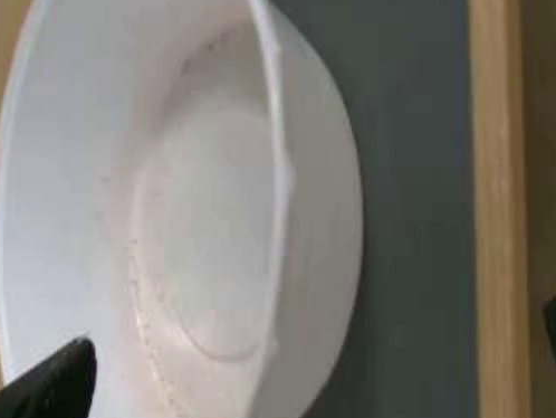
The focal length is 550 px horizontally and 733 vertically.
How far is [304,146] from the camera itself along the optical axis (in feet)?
0.796

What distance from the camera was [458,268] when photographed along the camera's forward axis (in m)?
0.258

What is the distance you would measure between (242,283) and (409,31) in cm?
14.7

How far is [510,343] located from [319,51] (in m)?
0.155

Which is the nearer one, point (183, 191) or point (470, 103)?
point (470, 103)

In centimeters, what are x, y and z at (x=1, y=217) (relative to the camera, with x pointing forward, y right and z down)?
(34.5, -17.5, 0.4)

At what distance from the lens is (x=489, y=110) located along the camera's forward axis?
0.254m

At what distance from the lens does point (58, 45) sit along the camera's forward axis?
346 mm

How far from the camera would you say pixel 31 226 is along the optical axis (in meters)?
0.354

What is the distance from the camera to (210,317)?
35.7 centimetres

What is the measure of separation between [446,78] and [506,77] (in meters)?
0.028

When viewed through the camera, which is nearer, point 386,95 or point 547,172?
point 386,95

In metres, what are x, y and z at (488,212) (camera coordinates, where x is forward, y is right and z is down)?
(0.251, 0.096, 0.002)

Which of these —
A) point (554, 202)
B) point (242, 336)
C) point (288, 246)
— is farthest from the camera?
point (554, 202)

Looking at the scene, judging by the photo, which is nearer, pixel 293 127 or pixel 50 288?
pixel 293 127

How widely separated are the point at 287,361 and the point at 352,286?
0.054 meters

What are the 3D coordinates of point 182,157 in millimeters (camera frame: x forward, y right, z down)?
(380, -66, -26)

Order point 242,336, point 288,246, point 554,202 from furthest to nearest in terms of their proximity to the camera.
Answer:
point 554,202 → point 242,336 → point 288,246

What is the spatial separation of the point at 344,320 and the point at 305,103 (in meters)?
0.089

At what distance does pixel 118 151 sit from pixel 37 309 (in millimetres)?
96

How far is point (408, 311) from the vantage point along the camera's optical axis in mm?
272

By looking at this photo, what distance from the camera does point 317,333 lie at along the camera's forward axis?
264 millimetres

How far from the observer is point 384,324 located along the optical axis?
0.280 m
